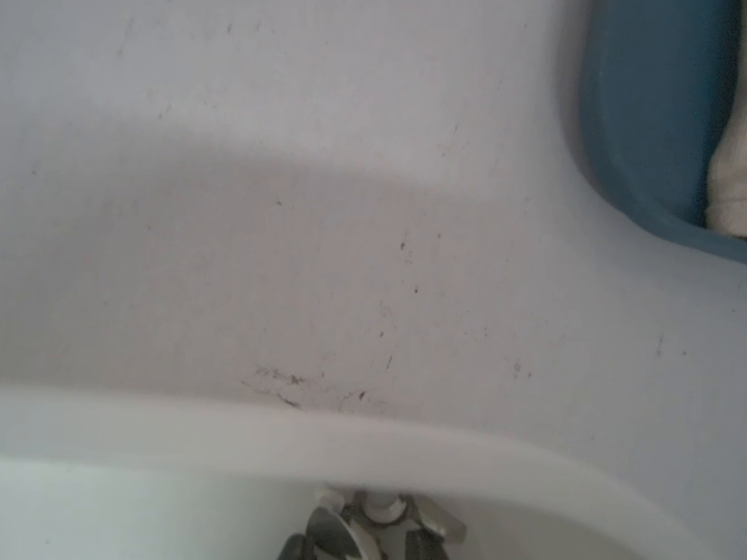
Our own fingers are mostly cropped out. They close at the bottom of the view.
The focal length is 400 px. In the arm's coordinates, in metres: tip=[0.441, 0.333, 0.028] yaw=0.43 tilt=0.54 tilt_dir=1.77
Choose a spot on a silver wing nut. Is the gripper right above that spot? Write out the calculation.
Silver wing nut: at (360, 557)
Spot straight below the gripper: (337, 543)
Gap right in the picture: about 0.002 m
Gap up in the picture: about 0.004 m
Picture right, in the arm's axes = (cos(yaw), sin(yaw)) = (cos(0.43), sin(0.43)) = (0.909, 0.417)
Picture up, in the arm's axes = (-sin(yaw), cos(yaw)) = (-0.417, 0.909)
Move = gap right * picture right + gap up * picture up = 0.002 * (0.909, 0.417) + 0.004 * (-0.417, 0.909) = (0.000, 0.004) m
Goal = tip + move = (0.441, 0.333) + (0.000, 0.004) = (0.441, 0.337) m
Length of the move = sqrt(0.000^2 + 0.004^2) = 0.004 m
Lined up (within 0.02 m)? 0.004 < 0.02, so yes
